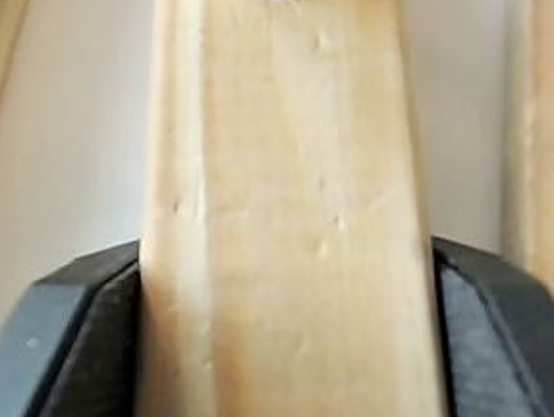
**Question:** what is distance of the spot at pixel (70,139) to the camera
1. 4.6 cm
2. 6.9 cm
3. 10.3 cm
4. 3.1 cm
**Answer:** 3

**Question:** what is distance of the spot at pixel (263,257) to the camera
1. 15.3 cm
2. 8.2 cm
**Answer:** 2

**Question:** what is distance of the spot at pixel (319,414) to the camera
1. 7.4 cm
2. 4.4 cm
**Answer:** 1

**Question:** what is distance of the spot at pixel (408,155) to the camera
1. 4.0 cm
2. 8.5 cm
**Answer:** 2

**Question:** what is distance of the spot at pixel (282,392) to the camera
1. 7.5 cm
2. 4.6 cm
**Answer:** 1

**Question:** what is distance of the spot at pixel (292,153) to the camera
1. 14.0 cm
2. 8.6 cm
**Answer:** 2

